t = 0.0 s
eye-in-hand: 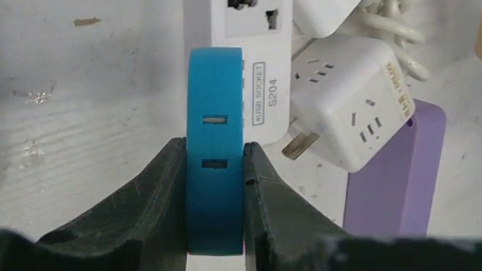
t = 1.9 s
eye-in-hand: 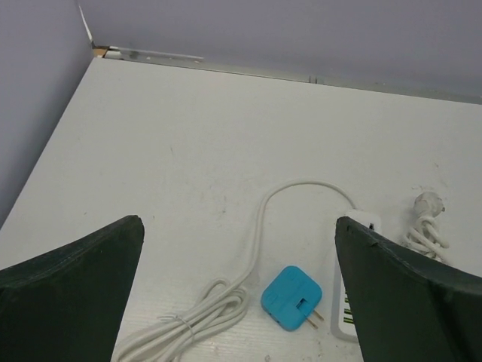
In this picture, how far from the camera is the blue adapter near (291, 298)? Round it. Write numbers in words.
thirty-nine centimetres
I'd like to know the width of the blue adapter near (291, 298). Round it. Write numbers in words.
six centimetres
